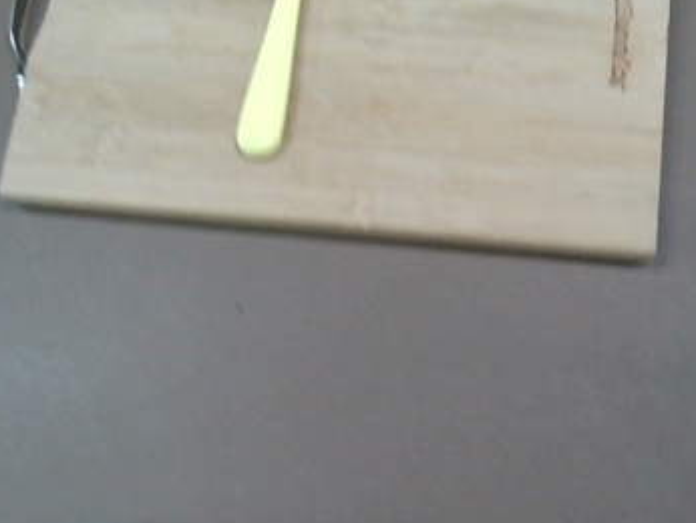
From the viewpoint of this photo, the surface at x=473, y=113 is 39.5 centimetres away.
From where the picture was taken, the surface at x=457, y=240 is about 38.0 centimetres away.
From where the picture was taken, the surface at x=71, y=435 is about 38.9 centimetres away.
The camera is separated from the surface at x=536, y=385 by 36.4 centimetres.
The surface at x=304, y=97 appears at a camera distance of 40.9 centimetres.
